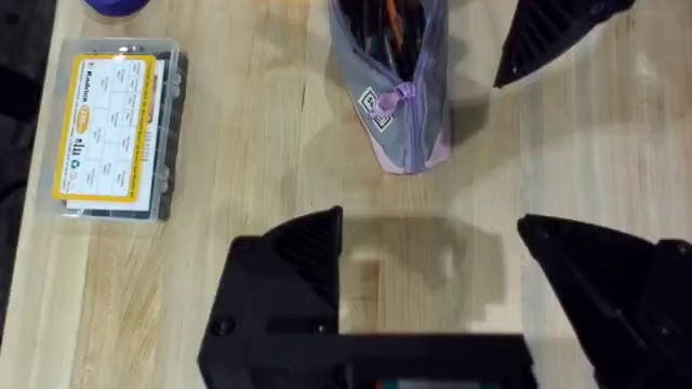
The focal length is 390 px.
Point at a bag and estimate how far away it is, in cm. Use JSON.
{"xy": [402, 107], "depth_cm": 33.4}
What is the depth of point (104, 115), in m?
0.41
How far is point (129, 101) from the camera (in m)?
0.41
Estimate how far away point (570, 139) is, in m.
0.40
